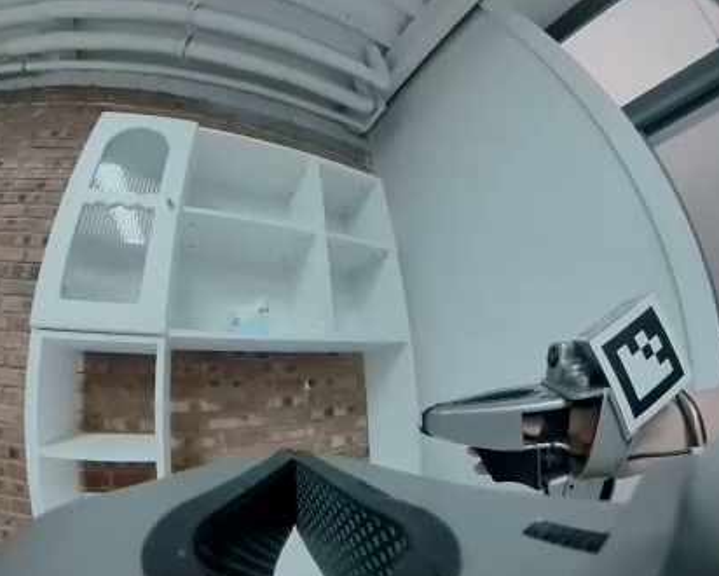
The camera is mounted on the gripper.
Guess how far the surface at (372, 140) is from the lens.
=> about 1643 millimeters
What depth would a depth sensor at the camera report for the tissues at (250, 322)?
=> about 601 millimeters
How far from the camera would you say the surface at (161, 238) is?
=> about 480 millimeters
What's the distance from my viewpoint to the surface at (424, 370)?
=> about 1172 millimeters
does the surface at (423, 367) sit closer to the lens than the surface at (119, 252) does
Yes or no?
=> no
